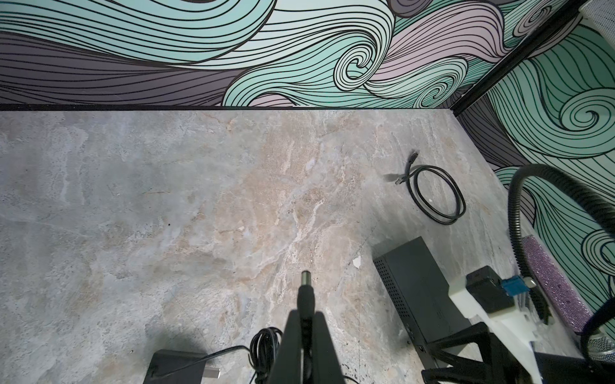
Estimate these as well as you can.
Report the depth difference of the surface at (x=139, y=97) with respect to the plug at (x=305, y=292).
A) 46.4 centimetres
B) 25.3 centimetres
B
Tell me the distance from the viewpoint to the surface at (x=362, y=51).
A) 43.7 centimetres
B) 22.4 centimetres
A
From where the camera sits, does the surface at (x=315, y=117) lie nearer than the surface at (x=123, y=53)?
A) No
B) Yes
A
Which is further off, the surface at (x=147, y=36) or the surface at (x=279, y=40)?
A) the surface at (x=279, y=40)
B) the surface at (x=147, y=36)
A
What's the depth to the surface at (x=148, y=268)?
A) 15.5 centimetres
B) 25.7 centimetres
B
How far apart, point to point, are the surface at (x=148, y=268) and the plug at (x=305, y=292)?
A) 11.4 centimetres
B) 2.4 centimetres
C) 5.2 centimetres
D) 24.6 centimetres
D
